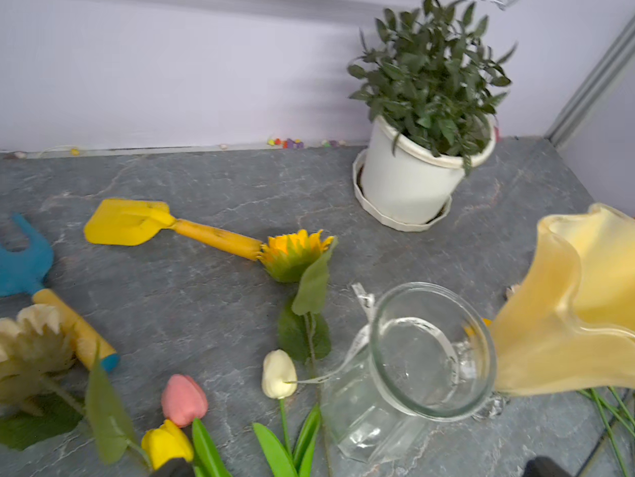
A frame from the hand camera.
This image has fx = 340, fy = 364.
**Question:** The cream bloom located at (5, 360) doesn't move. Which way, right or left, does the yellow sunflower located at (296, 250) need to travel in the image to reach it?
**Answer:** left

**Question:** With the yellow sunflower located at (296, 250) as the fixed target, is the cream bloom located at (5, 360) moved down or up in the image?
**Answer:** up

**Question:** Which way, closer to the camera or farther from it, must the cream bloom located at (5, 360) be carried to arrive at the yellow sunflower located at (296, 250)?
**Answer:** farther

